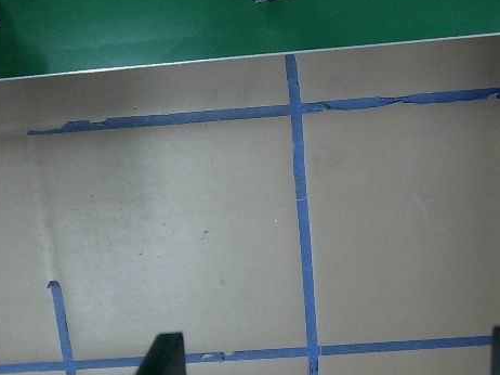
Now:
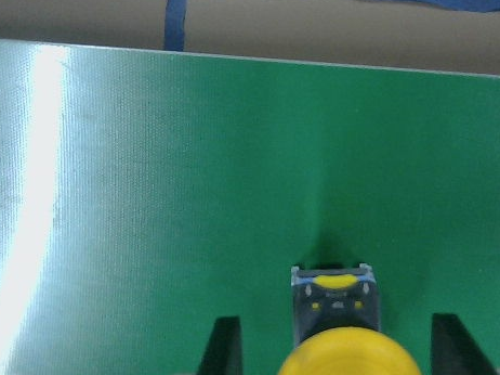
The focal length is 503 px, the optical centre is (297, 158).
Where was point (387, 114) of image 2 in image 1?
out of view
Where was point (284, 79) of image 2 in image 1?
out of view
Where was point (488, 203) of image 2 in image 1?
out of view
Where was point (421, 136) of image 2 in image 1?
out of view
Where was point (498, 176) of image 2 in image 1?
out of view
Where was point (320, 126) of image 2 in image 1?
out of view
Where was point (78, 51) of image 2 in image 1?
out of view
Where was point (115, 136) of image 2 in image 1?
out of view
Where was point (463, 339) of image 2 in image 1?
on the gripper
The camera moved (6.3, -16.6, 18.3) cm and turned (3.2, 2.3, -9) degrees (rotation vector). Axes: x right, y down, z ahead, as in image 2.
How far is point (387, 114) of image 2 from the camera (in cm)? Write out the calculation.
Same point in image 1: out of view, so can't triangulate
Depth ≈ 18.9 cm
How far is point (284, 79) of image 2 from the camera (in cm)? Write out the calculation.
Same point in image 1: out of view, so can't triangulate
Depth ≈ 18.8 cm
